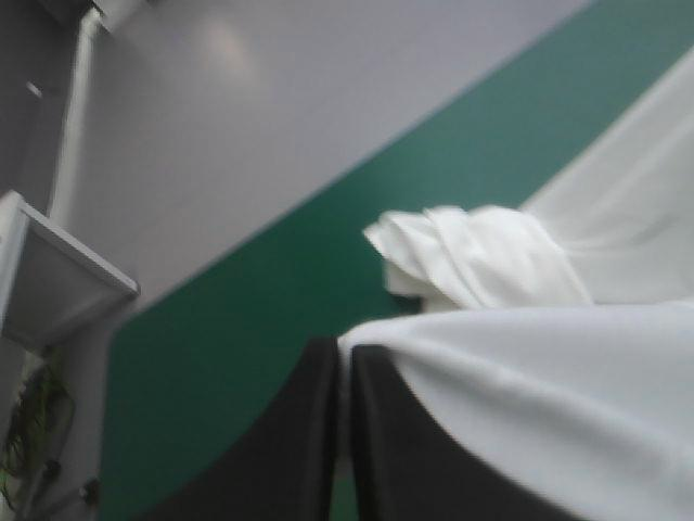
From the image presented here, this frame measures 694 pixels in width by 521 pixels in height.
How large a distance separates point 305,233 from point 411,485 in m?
0.605

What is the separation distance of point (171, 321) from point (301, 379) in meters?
0.646

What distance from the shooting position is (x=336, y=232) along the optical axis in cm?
63.8

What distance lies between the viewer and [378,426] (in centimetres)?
8.1

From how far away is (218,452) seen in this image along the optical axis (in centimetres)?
53.3

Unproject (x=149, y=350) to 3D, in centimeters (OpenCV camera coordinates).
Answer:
(-24.6, 14.8, 68.6)

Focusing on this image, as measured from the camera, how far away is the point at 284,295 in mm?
620

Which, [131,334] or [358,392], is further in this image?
[131,334]

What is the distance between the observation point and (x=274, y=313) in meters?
0.611

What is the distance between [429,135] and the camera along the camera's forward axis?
2.132 feet

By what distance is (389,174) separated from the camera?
2.127 feet

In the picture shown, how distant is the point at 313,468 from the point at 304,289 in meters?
0.544

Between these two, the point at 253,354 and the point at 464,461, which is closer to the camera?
the point at 464,461

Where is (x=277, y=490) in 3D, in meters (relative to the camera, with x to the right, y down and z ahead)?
(-0.008, 0.030, 0.064)

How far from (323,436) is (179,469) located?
0.535m

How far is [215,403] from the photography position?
0.575m

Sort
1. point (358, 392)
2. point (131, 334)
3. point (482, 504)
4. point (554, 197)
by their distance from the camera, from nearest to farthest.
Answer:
point (482, 504) → point (358, 392) → point (554, 197) → point (131, 334)
